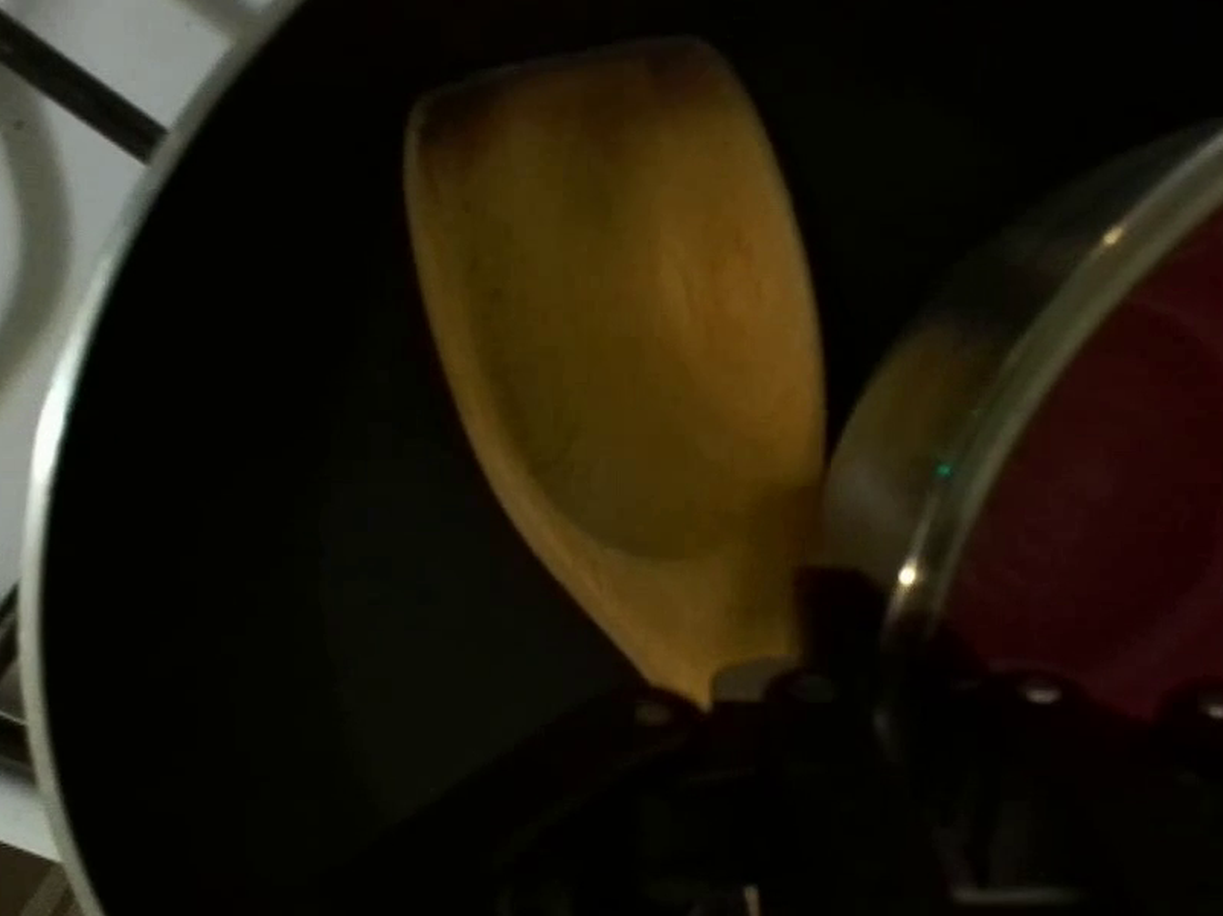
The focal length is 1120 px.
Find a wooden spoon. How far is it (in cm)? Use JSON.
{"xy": [636, 307], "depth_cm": 20.8}
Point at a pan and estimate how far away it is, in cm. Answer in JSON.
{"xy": [270, 566], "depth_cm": 20.3}
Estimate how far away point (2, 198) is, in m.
0.21
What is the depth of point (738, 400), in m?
0.22
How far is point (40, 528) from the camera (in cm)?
14.5
